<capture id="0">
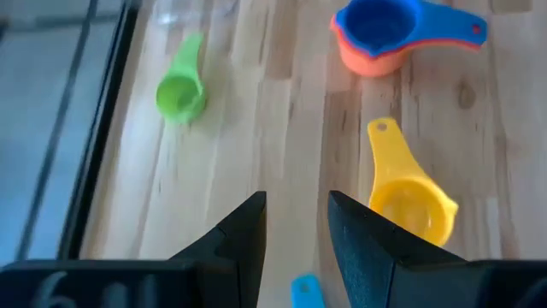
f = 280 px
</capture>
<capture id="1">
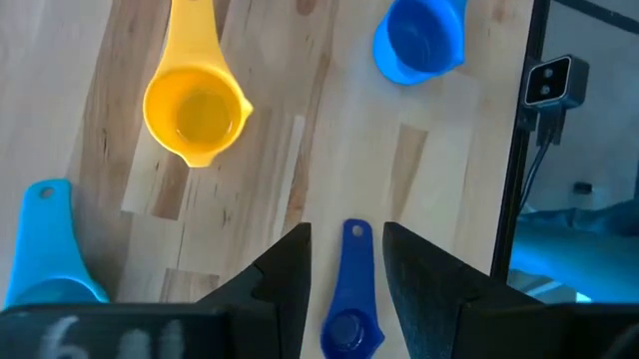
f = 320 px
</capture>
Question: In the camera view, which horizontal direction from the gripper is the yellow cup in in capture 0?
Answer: Right.

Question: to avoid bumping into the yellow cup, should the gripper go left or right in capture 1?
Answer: Right.

